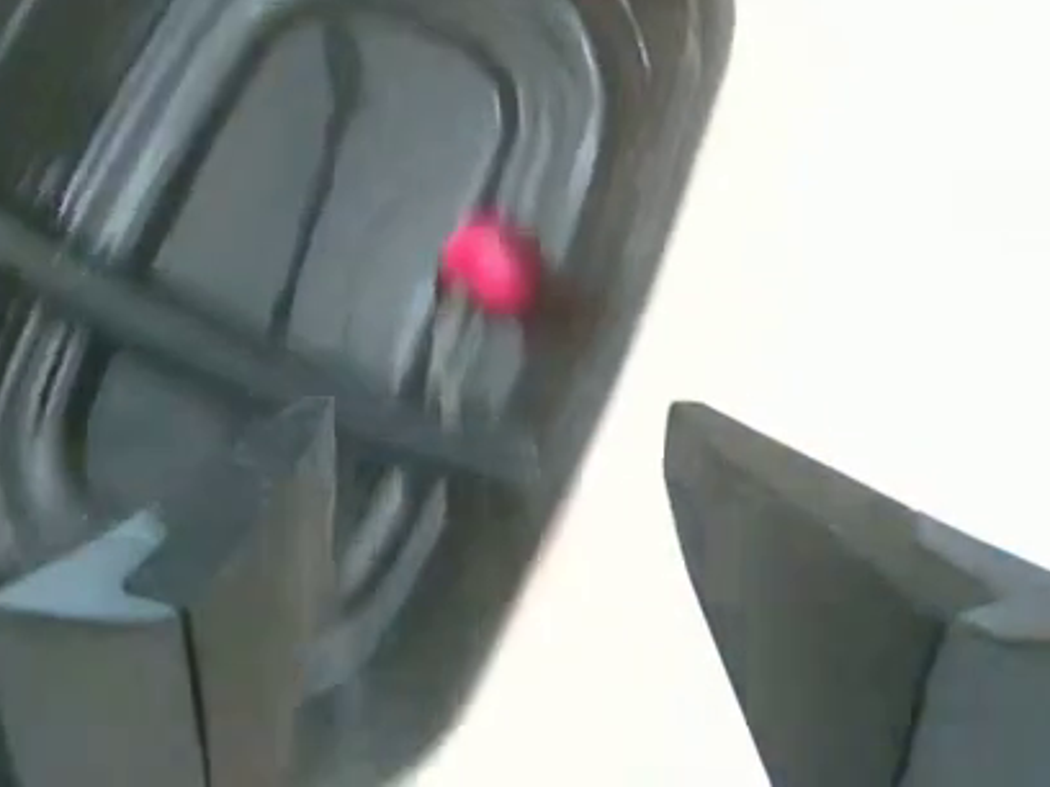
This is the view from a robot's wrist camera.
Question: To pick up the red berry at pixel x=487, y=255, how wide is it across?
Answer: 2.6 centimeters

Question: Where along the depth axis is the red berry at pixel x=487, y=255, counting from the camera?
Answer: 20.1 centimeters

